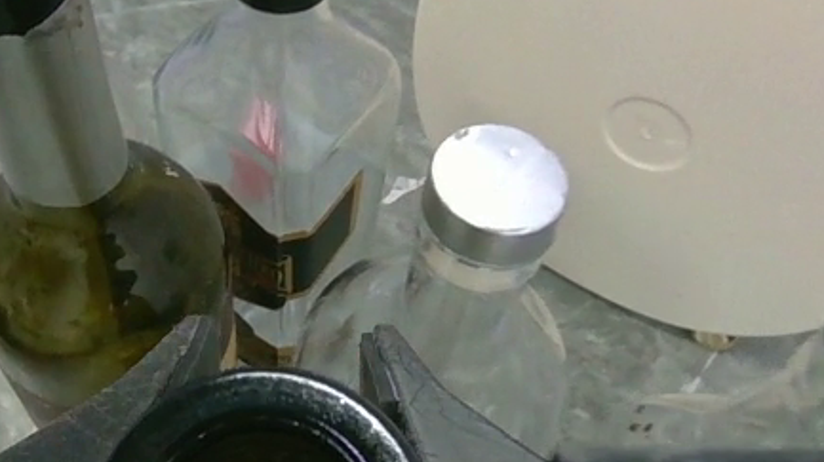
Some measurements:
**Question:** If I tell you to grab whichever is farther left in the image, which do you take, the small black-capped bottle near [278, 82] or the wine bottle near [94, 240]?
**Answer:** the wine bottle

**Question:** If the small black-capped bottle near [278, 82] were pushed sideways until it fit snugly against the silver cap near [497, 179], which way would it travel in the photo, left or right?
**Answer:** right

**Question:** In the horizontal range covered by the wine bottle near [94, 240] and the silver cap near [497, 179], is the wine bottle near [94, 240] at the left or right end?
**Answer:** left

